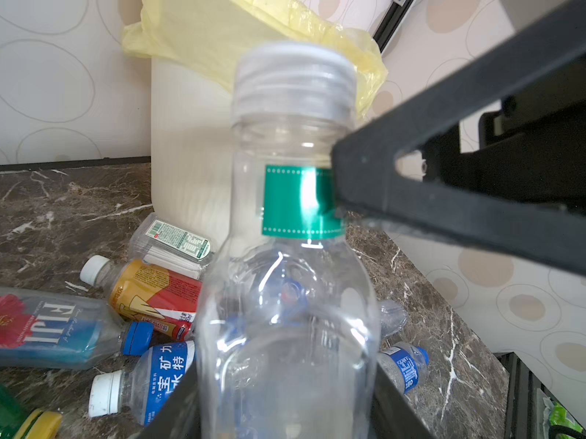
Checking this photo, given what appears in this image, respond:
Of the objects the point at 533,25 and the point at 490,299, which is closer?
the point at 533,25

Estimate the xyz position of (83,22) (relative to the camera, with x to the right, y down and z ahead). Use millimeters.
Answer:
(-266, -234, 301)

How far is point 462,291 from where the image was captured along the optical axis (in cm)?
64.9

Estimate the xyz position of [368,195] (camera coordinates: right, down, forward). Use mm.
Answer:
(19, -6, 63)

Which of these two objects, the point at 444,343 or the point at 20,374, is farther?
the point at 444,343

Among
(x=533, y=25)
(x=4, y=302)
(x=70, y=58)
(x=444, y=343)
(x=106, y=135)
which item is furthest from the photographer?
(x=444, y=343)

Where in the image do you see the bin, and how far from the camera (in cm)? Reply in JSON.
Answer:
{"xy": [184, 152], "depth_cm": 26.9}

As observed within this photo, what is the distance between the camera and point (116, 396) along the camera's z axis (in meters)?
0.208

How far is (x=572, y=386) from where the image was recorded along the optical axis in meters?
0.546

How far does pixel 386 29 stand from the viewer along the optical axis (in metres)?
0.619

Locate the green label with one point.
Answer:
(294, 201)

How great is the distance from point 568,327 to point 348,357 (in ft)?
2.470

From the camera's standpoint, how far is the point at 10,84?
0.975 feet

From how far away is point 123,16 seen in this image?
322 millimetres

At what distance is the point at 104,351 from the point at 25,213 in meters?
0.215

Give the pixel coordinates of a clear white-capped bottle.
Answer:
[290, 303]

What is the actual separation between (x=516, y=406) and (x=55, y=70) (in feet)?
3.076

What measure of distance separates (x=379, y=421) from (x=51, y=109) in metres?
0.502

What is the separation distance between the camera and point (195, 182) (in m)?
0.290

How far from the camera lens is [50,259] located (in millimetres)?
282
